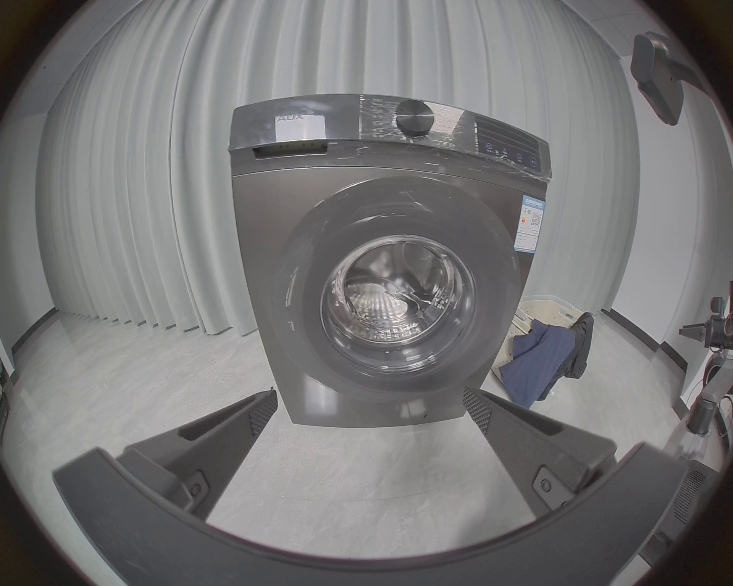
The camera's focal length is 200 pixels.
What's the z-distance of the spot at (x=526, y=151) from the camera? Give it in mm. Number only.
245
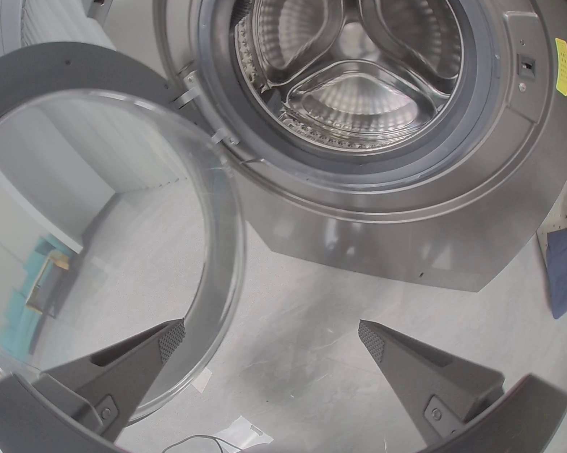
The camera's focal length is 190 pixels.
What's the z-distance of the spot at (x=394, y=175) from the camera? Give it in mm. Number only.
211
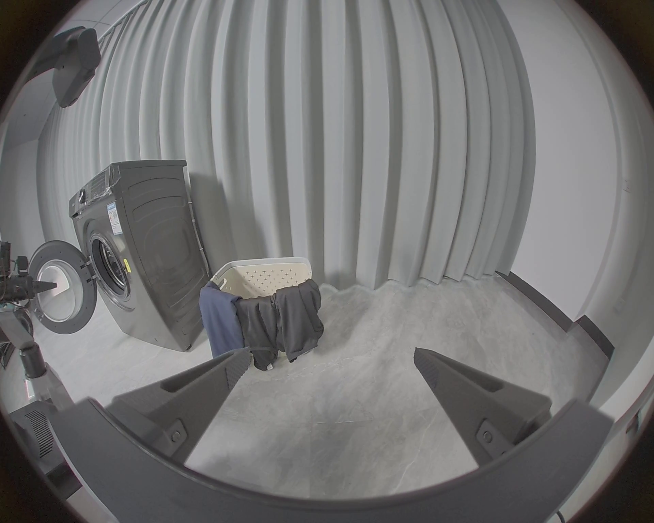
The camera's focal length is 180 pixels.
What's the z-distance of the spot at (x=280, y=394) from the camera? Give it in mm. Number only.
536
